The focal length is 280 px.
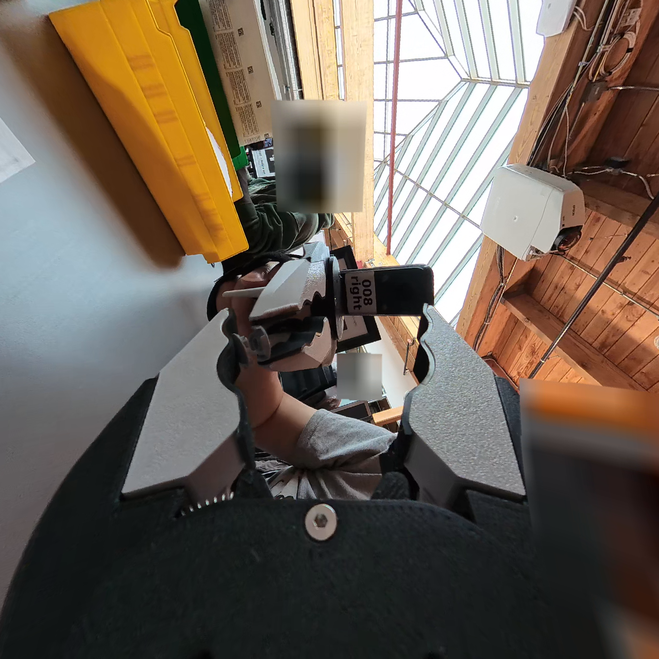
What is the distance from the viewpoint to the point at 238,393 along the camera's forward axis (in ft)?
0.271

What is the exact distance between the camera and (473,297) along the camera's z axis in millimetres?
3325

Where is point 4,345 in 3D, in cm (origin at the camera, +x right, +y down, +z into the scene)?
(-17.3, 0.8, 14.7)

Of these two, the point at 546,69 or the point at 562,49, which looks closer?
the point at 562,49

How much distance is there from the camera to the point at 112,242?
0.266m

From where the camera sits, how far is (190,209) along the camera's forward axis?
39.8 centimetres

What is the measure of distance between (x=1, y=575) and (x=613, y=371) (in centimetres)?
354.7

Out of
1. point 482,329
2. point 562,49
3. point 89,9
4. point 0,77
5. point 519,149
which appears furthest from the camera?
point 482,329

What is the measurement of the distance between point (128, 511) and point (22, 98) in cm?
31.2

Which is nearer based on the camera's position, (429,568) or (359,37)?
(429,568)

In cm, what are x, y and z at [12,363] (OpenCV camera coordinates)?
(-17.0, 1.9, 14.8)

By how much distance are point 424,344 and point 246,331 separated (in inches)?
6.19

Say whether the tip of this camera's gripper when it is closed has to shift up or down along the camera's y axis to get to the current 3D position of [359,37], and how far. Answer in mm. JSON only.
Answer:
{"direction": "up", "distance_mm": 5147}

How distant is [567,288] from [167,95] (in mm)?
3542

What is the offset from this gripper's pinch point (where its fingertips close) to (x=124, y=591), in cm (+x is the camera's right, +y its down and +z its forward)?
(-3.1, 5.5, -11.0)

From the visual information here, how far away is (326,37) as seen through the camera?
4968mm

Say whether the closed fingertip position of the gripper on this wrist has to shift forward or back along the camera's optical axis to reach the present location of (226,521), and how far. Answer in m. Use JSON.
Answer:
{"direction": "back", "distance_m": 0.103}

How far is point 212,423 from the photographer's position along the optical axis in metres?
0.073

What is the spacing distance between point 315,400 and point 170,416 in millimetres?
1545

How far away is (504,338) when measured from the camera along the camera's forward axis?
3.816 meters

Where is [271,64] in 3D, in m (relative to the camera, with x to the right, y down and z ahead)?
(-0.115, -0.526, 0.549)

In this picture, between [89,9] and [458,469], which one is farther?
[89,9]

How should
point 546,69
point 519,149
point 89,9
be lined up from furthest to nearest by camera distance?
point 519,149, point 546,69, point 89,9

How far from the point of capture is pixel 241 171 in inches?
33.31

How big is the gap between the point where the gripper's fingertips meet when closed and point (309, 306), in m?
0.074

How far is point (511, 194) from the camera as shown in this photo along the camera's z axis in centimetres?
205.2

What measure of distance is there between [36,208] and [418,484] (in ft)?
0.929
